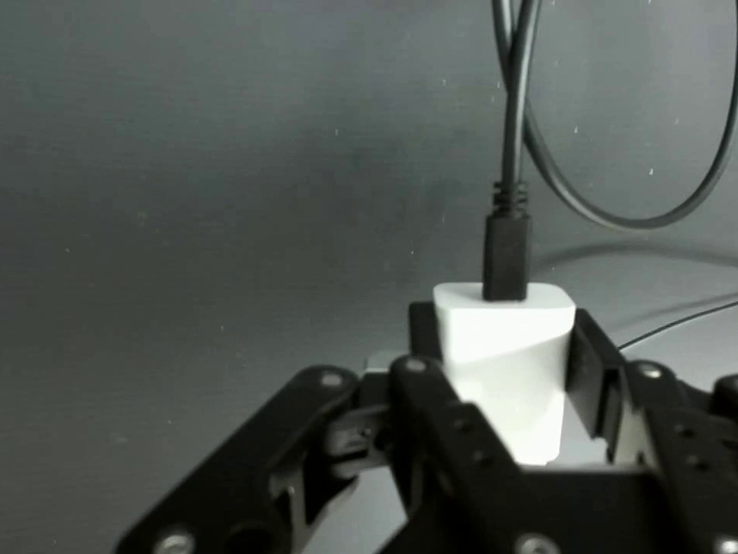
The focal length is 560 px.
measured depth of the spot at (543, 51) - 29.7 cm.
distance camera to the white block at (506, 370) - 15.1 cm.
camera depth of the spot at (65, 499) - 46.9 cm.
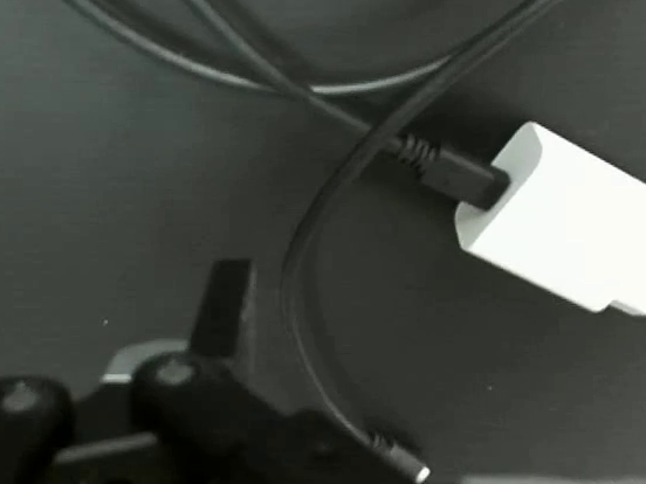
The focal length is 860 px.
measured depth of the spot at (144, 449) - 11.3 cm.
distance camera to the white block at (586, 225) - 23.9 cm.
camera depth of the spot at (116, 305) - 27.5 cm.
